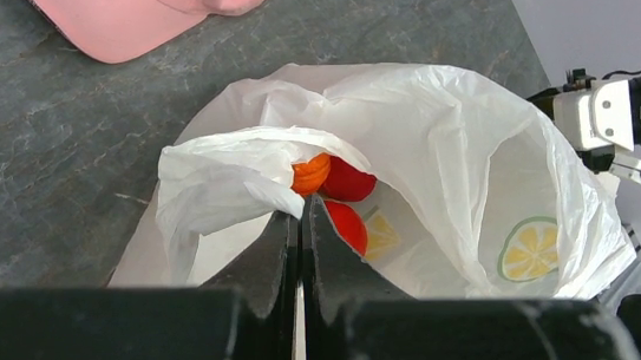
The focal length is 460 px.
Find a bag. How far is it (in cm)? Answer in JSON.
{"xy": [484, 207], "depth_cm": 29.4}
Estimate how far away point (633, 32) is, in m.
0.741
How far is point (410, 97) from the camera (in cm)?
32.1
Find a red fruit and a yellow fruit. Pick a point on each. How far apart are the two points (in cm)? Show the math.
Red fruit: at (348, 223), depth ≈ 45.0 cm
Yellow fruit: at (529, 254), depth ≈ 29.7 cm
Gap in the image plane ≈ 10.3 cm
Depth gap = 45.0 − 29.7 = 15.3 cm
Distance = √(gap in the image plane² + depth gap²) = √(10.3² + 15.3²) = 18.4 cm
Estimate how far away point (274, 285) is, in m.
0.080
